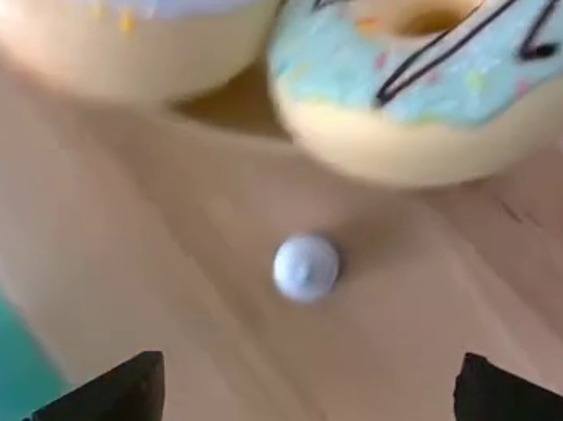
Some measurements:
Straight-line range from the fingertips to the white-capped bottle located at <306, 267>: 3.6 centimeters.
